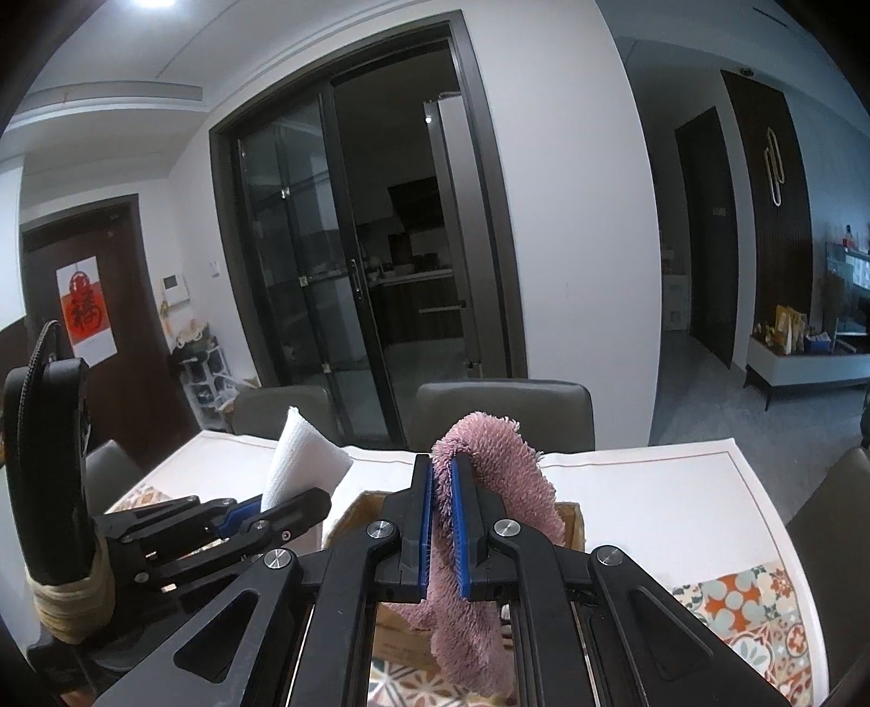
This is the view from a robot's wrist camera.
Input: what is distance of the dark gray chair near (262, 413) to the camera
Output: 81.2 centimeters
